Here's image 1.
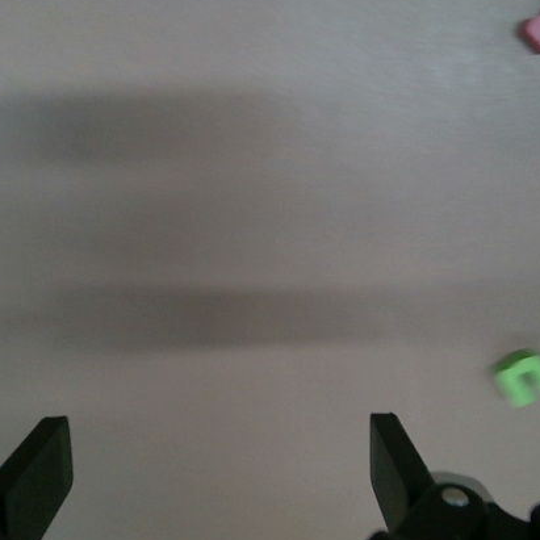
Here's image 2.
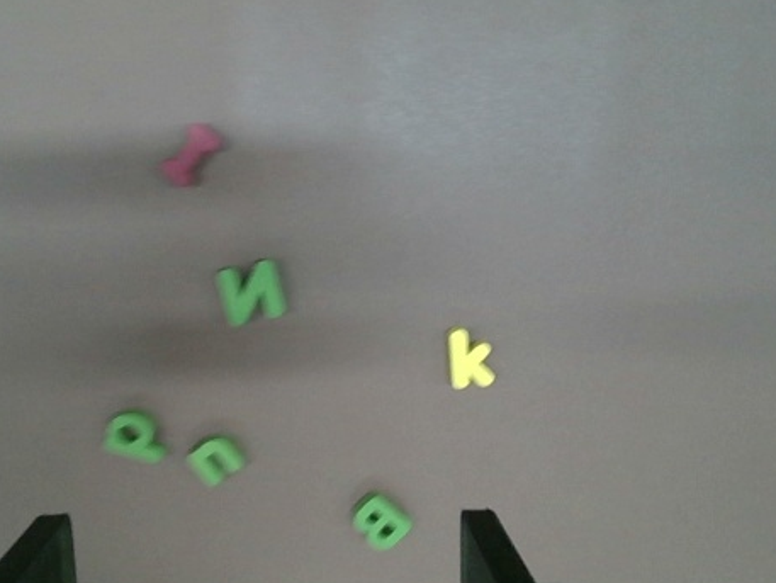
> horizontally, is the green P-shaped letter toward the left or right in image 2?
Left
